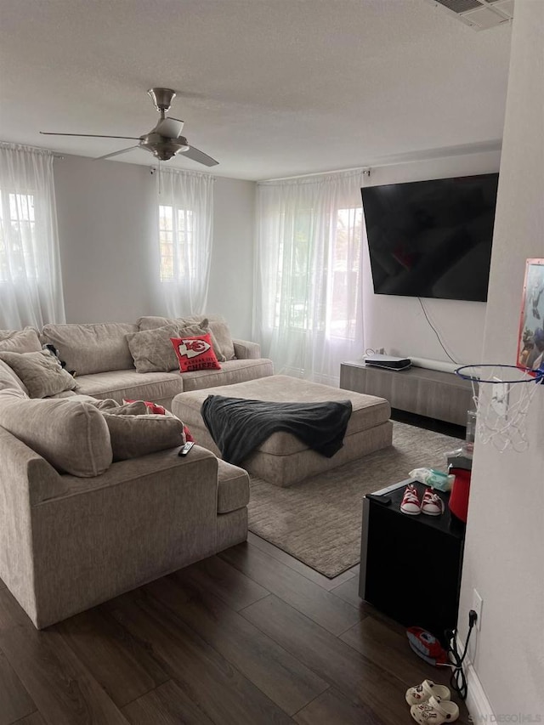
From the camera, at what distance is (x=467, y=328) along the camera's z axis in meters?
5.36

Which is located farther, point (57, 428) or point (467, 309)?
point (467, 309)

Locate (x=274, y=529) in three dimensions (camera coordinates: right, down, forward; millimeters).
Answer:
(17, 959, 3117)

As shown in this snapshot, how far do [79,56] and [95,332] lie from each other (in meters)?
3.01

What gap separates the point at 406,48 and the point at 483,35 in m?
0.35

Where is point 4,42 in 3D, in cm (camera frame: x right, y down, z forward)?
(-130, -155, 263)

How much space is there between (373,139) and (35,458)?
3.78 m

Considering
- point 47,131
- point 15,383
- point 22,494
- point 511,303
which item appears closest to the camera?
point 511,303

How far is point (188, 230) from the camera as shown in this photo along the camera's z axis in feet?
21.5

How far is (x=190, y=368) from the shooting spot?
539 cm

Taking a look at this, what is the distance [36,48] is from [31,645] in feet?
9.02

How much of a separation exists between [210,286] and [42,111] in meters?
3.36

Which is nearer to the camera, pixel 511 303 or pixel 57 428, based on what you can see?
pixel 511 303

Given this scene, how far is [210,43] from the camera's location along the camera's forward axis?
2.62 m

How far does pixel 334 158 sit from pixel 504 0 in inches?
140

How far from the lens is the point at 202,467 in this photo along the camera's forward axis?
8.73 feet

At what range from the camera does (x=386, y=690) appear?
1.96m

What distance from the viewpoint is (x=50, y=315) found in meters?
5.52

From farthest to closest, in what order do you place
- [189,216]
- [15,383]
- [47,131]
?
[189,216] > [47,131] > [15,383]

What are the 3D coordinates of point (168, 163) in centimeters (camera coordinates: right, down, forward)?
(-115, -221, 602)

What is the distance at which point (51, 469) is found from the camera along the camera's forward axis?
2186 mm

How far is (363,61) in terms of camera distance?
110 inches

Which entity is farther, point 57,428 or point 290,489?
point 290,489
